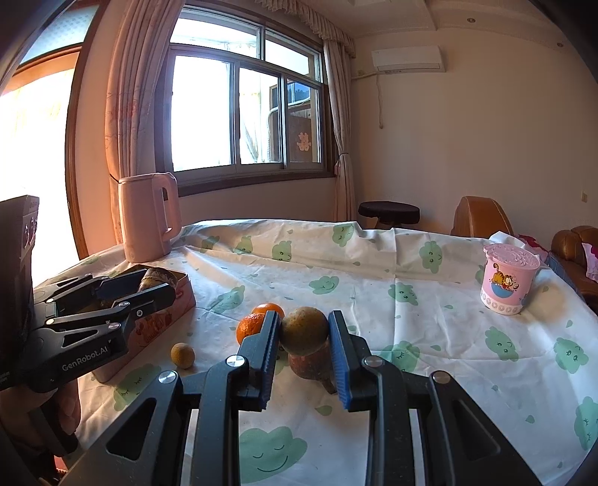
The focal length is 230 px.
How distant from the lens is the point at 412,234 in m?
0.405

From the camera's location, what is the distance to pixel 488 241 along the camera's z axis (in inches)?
14.24

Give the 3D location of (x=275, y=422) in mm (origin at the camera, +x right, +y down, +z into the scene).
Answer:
(-21, 131, 148)

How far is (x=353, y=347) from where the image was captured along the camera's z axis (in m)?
0.086

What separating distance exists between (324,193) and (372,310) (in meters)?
2.126

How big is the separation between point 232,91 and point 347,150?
4.442 feet

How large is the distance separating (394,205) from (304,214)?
2.895 feet

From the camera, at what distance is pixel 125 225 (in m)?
0.444

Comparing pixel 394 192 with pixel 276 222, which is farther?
pixel 394 192

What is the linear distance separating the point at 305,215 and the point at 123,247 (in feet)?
5.640

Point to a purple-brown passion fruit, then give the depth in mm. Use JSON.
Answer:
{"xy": [310, 368], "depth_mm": 172}

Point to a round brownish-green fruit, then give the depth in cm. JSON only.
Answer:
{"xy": [304, 330], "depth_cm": 10.8}

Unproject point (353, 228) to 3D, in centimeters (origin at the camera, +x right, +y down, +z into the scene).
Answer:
(10.3, -5.8, 44.7)

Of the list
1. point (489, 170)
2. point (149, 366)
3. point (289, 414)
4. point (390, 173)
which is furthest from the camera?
point (390, 173)

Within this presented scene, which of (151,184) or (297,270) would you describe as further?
(151,184)

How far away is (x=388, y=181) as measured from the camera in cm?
230.7

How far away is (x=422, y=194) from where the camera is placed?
211.1 centimetres

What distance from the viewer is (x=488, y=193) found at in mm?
1638

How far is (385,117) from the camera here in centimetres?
205.9
